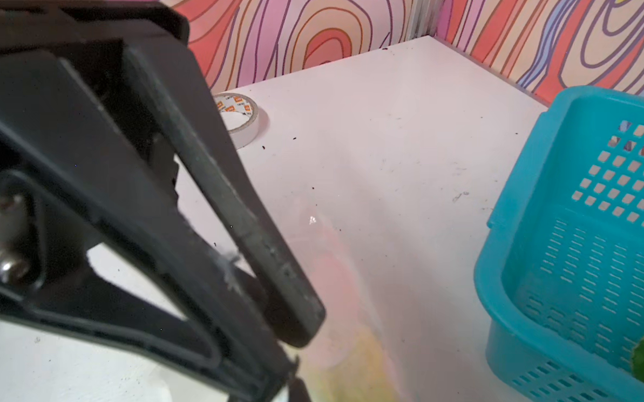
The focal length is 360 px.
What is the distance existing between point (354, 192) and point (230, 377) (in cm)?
33.7

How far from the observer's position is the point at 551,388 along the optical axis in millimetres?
257

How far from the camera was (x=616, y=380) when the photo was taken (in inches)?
7.78

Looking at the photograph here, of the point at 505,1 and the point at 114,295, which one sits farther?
the point at 505,1

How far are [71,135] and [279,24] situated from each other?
0.578 metres

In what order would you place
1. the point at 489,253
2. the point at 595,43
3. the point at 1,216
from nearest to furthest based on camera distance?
the point at 1,216 → the point at 489,253 → the point at 595,43

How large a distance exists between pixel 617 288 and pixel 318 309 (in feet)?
1.185

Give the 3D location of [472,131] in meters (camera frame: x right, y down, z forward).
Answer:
(0.185, -0.082, 0.496)

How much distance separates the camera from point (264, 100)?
526 millimetres

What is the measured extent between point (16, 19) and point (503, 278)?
0.256 m

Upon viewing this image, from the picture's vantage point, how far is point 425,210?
15.76 inches

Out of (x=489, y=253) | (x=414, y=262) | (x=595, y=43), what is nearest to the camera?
(x=489, y=253)

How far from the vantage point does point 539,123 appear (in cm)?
32.4

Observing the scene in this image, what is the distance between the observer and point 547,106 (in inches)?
22.25

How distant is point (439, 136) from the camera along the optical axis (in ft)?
1.596

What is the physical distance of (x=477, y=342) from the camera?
0.312m

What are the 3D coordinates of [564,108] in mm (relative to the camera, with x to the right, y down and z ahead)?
(200, -73, 341)

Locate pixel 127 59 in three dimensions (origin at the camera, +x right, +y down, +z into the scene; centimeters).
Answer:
(-5.2, -3.5, 8.9)

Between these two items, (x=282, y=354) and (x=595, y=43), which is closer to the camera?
(x=282, y=354)

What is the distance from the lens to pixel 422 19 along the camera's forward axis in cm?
69.7

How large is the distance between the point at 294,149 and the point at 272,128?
52 millimetres

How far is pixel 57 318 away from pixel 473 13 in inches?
27.82

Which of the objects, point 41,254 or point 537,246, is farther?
point 537,246
